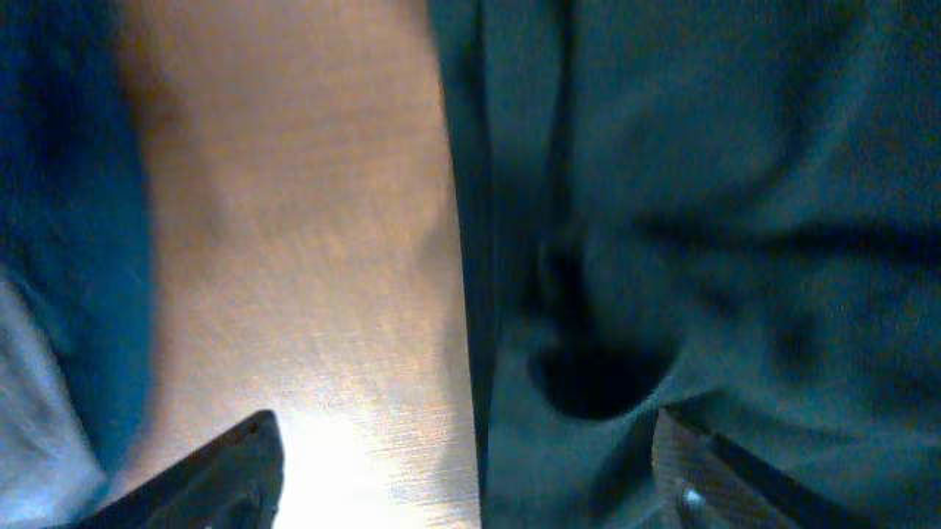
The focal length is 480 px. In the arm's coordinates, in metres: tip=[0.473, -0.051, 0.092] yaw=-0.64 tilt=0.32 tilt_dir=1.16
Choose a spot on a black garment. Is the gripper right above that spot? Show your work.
Black garment: pixel (697, 149)
Where the gripper would land: (488, 313)
Gap right in the picture ≈ 0.078 m
Gap up in the picture ≈ 0.067 m
Picture right, in the arm's axes = (cos(yaw), sin(yaw)) = (cos(-0.64), sin(-0.64)) = (0.802, -0.597)
Picture up, in the arm's axes = (-sin(yaw), cos(yaw)) = (0.597, 0.802)
Move = gap right × picture right + gap up × picture up = 0.078 × (0.802, -0.597) + 0.067 × (0.597, 0.802) = (0.103, 0.007) m
Goal = tip + move = (0.473, -0.051) + (0.103, 0.007) = (0.576, -0.044) m
Length of the move = √(0.103² + 0.007²) = 0.103 m
Lined up (within 0.02 m)? 0.103 ≥ 0.02, so no
